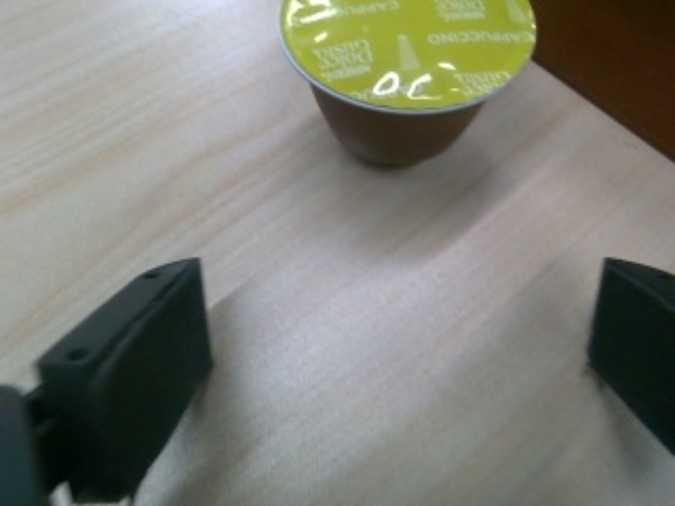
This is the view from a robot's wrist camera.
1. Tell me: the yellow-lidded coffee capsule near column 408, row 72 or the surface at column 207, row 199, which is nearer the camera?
The yellow-lidded coffee capsule near column 408, row 72.
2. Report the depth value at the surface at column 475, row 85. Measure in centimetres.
8.8 centimetres.
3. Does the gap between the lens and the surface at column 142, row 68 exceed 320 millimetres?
No.
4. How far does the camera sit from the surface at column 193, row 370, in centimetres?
8.6 centimetres.
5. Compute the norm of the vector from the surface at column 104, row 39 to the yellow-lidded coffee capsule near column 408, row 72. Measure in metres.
0.113 metres.
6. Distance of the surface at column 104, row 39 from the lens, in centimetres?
15.0 centimetres.
